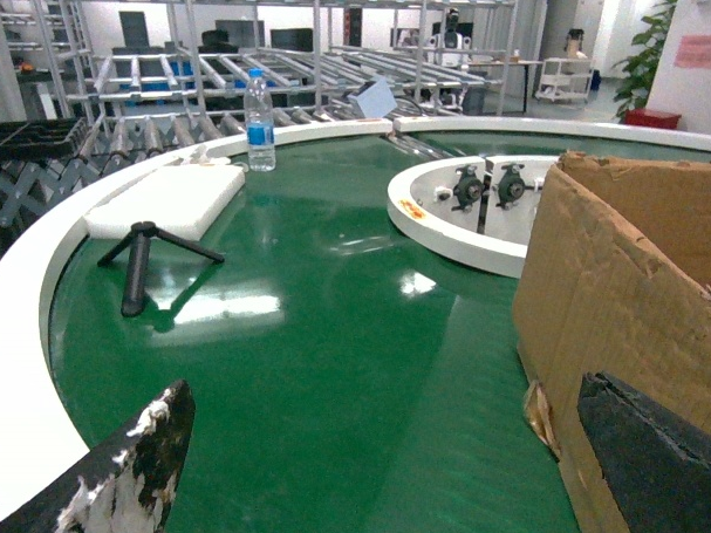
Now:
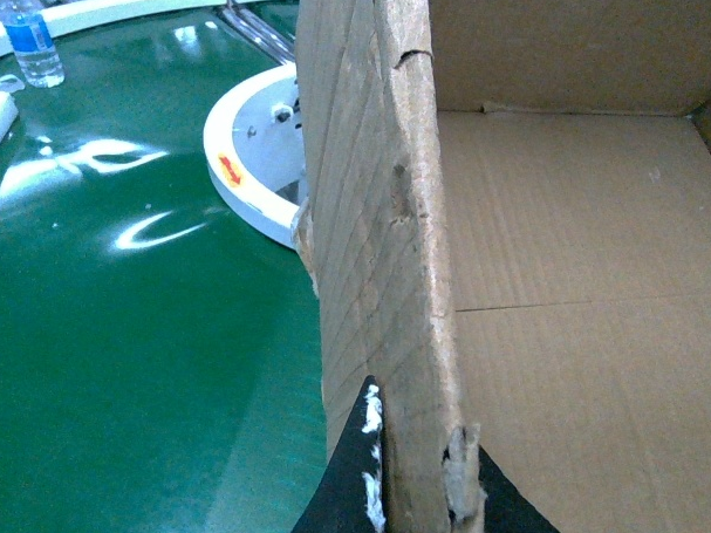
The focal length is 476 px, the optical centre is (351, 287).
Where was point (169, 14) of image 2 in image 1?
[347, 137]
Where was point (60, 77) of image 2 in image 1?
[272, 166]
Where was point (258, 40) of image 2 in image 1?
[416, 151]
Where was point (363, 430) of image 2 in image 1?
on the gripper
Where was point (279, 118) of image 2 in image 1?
[440, 197]
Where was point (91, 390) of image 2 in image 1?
[307, 330]
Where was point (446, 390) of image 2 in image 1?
moved
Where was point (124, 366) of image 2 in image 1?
[332, 319]
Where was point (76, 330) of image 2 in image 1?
[293, 297]
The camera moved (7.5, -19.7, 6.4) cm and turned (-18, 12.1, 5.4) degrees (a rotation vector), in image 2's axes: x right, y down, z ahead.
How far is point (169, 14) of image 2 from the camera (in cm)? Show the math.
In image 1: (347, 137)
Lens distortion: small
Without the rotation = (347, 137) rotated by (18, -12.1, -5.4) degrees = (209, -54)
Shift in y = -54 - 14 = -68 px
Pixels from centre = -54 - 287 = -341 px
Depth = (focal length × move down - pixels from centre × move ahead) / shift = (476 × (-19.7) - (-341) × 6.4) / (-68) = (-9377.2 - (-2182.4)) / (-68) = -7194.8 / (-68) = 105.8 cm
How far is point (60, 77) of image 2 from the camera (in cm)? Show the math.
In image 1: (272, 166)
Lens distortion: small
Without the rotation = (272, 166) rotated by (18, -12.1, -5.4) degrees = (120, -14)
Shift in y = -14 - 77 = -91 px
Pixels from centre = -14 - 287 = -301 px
Depth = (focal length × move down - pixels from centre × move ahead) / shift = (476 × (-19.7) - (-301) × 6.4) / (-91) = (-9377.2 - (-1926.4)) / (-91) = -7450.8 / (-91) = 81.9 cm
